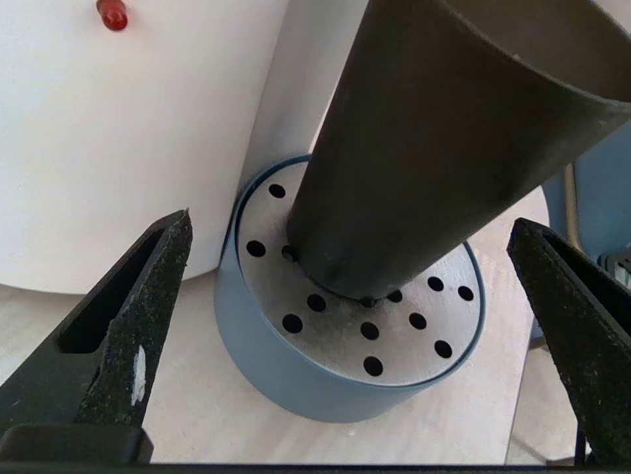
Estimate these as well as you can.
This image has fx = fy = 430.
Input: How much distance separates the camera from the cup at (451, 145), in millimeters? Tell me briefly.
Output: The cup at (451, 145) lies at roughly 104 mm from the camera.
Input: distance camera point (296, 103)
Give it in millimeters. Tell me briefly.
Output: Measured from the camera, point (296, 103) is 170 mm away.
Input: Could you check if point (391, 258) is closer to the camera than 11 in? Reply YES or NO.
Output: YES
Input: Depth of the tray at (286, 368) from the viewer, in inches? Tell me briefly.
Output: Along the camera's viewing axis, the tray at (286, 368) is 6.4 in out.
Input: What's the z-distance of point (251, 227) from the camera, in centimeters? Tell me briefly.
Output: Relative to the camera, point (251, 227) sits at a depth of 17.9 cm.
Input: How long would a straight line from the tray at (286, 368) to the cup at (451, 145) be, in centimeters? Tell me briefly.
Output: distance from the tray at (286, 368) to the cup at (451, 145) is roughly 10.3 cm
